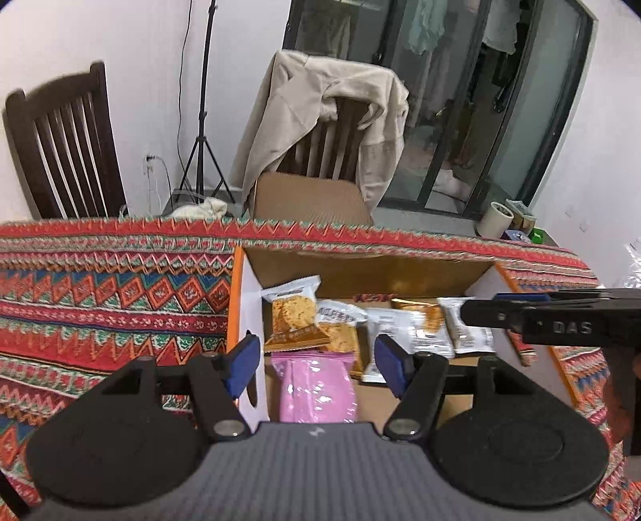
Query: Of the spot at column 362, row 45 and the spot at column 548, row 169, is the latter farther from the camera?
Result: yep
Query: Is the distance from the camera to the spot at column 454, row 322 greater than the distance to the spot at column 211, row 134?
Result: nope
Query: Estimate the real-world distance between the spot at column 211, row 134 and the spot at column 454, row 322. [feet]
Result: Close to 4.9 feet.
